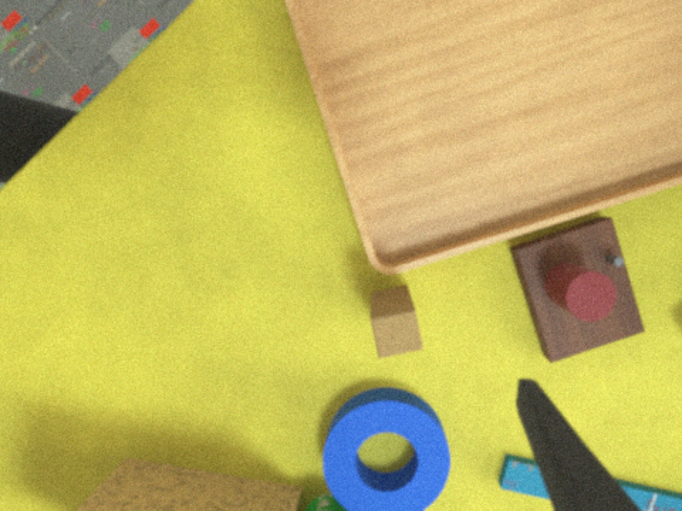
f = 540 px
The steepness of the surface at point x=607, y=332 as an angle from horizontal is 0°.
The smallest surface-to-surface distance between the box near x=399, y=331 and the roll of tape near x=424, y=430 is 35 millimeters.
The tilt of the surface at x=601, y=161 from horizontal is 0°.
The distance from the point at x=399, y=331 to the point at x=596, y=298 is 89 millimeters.
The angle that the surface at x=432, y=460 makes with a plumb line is 90°.
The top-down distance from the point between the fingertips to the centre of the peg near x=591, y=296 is 120 millimeters.
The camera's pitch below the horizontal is 82°.
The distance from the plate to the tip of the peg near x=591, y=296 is 31 millimeters.
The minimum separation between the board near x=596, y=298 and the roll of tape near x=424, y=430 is 65 millimeters.
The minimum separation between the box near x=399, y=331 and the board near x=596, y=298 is 56 millimeters.
